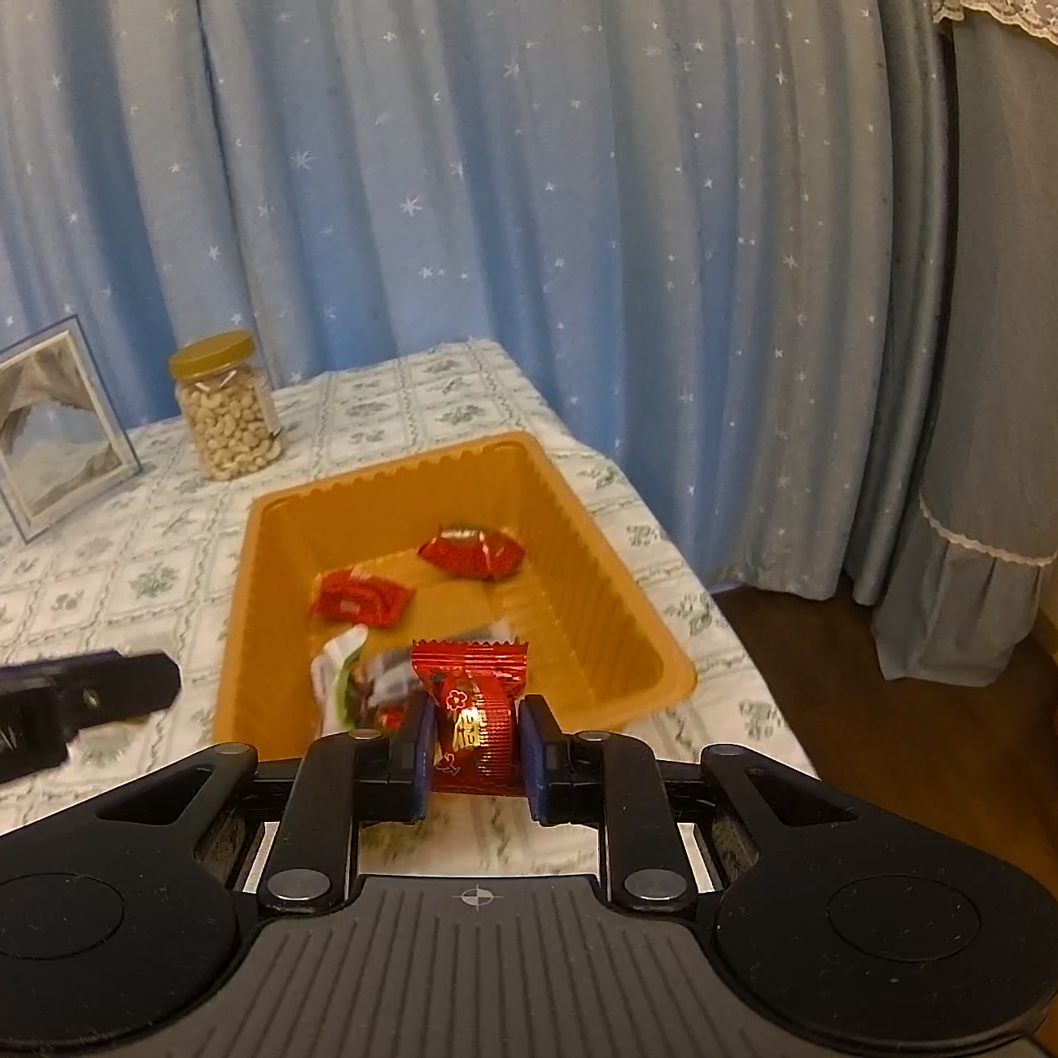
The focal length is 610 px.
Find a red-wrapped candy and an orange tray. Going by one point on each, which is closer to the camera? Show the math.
Red-wrapped candy: pixel (353, 596), depth: about 38.9 cm
Orange tray: pixel (606, 662), depth: about 30.6 cm
Depths: 30.6 < 38.9
Closer to the camera: orange tray
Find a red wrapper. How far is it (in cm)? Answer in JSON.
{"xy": [475, 681], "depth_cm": 14.6}
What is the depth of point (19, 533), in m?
0.604
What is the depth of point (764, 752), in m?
0.271
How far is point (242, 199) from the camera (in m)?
0.685
